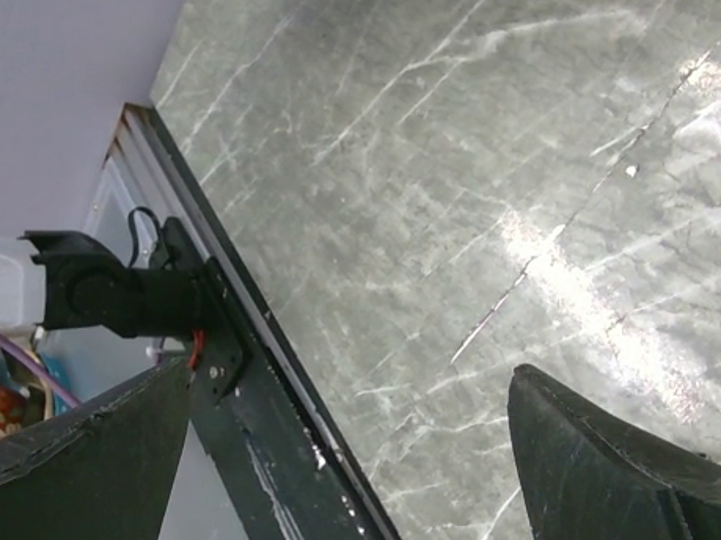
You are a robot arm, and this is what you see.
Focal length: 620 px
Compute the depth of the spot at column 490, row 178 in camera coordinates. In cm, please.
36.0cm from the camera.
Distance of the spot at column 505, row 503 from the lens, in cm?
It's 33.5cm away.
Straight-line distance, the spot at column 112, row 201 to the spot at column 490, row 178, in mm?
It comes to 546mm.
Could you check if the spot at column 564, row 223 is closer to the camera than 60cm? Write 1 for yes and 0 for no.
1
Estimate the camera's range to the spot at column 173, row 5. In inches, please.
26.9in or so.
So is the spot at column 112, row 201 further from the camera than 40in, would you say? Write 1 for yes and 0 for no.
0
